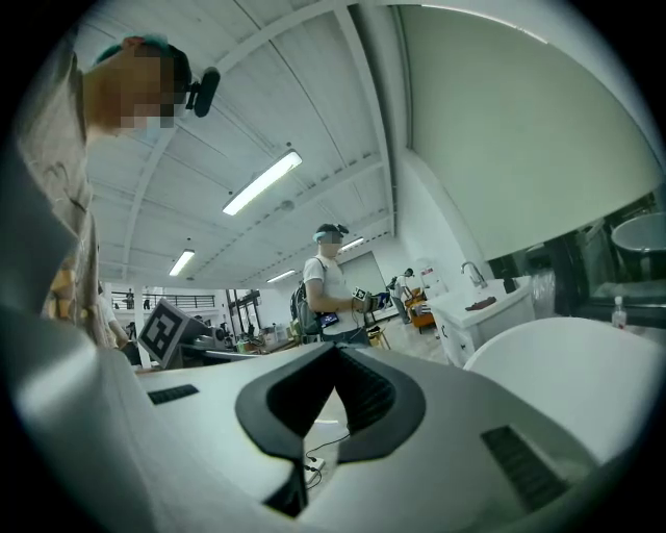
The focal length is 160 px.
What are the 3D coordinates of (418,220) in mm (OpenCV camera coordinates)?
(1361, -713, 2288)

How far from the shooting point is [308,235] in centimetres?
386.0

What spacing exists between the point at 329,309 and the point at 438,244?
5.831 ft

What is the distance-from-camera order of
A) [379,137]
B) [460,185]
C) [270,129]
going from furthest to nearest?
[379,137], [270,129], [460,185]

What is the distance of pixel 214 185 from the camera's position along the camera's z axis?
1.633 m

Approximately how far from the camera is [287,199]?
96.54 inches

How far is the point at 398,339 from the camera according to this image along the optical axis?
2896 mm

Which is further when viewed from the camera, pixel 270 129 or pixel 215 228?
pixel 215 228

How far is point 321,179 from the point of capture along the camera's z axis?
2275 millimetres

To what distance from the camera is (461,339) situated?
0.803 m

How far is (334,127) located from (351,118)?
0.226m

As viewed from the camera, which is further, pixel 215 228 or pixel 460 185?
pixel 215 228

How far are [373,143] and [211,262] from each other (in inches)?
163.90

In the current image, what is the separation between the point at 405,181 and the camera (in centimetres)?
206.6

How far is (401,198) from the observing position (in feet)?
8.956

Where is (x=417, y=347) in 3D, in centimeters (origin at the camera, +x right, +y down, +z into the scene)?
(135.6, 133.1, 219.3)

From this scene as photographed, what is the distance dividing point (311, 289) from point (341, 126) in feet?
6.208

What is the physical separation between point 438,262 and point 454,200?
1079 millimetres

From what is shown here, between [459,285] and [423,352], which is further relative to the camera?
[423,352]

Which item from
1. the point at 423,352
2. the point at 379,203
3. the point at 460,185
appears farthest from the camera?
the point at 379,203

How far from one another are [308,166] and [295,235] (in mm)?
1911

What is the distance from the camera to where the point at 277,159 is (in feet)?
4.586

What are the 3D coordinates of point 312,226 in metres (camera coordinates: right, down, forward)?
(-0.481, -0.880, 3.534)
